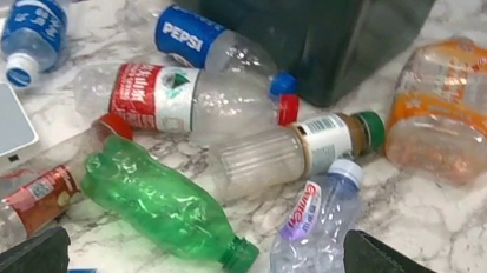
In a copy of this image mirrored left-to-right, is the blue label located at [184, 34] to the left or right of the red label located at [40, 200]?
Left

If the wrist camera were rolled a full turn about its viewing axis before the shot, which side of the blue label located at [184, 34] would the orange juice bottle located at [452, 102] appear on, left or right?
Right

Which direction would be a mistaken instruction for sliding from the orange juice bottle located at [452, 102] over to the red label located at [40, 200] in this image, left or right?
Right

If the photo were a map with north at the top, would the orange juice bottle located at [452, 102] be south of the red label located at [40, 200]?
No

